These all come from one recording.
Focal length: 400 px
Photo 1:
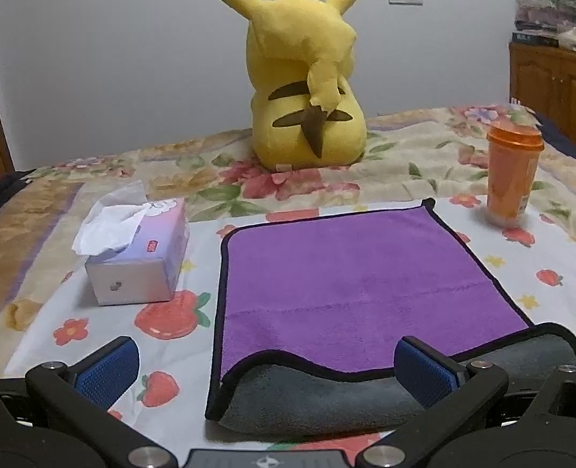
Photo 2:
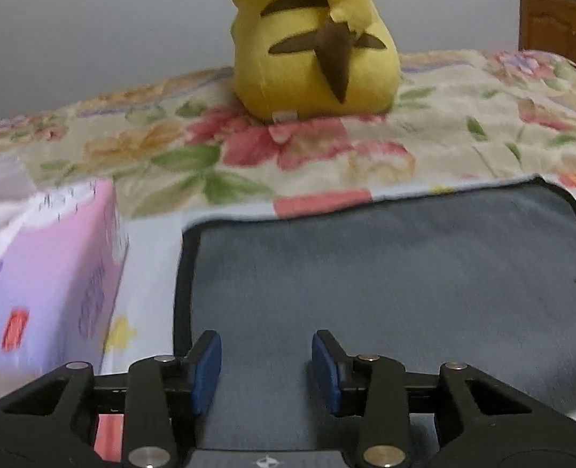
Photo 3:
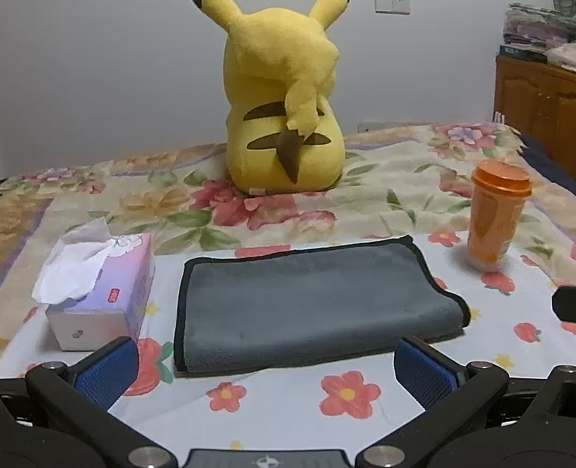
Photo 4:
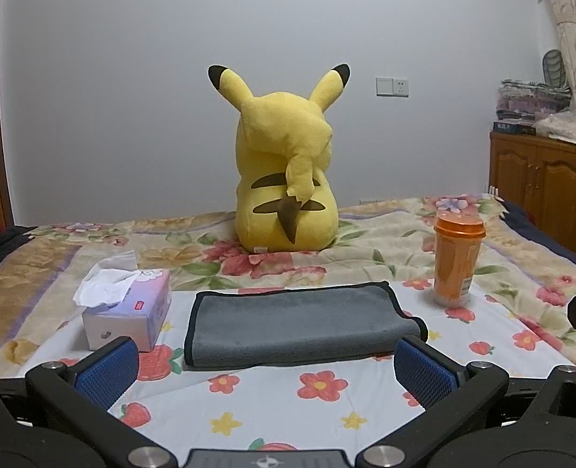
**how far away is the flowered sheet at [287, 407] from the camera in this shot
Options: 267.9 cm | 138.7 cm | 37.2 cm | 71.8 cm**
37.2 cm

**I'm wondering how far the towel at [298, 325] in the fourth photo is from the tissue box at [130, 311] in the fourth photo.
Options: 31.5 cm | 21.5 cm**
21.5 cm

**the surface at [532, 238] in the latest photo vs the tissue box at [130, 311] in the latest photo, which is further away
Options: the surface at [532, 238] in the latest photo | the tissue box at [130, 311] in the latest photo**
the surface at [532, 238] in the latest photo

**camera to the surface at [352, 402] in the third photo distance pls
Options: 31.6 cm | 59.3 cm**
31.6 cm

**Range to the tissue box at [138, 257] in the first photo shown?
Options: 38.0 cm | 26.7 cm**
38.0 cm

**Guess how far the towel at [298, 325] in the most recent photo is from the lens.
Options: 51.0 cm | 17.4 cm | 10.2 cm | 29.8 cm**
51.0 cm

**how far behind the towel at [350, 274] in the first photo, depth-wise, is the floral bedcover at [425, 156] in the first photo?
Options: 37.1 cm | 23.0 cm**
37.1 cm

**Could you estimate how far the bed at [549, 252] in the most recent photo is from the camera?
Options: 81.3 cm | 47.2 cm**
81.3 cm

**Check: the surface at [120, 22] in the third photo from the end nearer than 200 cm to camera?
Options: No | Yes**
Yes

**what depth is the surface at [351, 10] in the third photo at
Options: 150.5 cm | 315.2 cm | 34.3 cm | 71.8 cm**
150.5 cm

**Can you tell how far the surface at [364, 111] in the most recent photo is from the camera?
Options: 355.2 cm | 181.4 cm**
181.4 cm

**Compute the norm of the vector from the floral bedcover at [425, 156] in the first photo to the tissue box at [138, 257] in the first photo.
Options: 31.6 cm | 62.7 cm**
62.7 cm

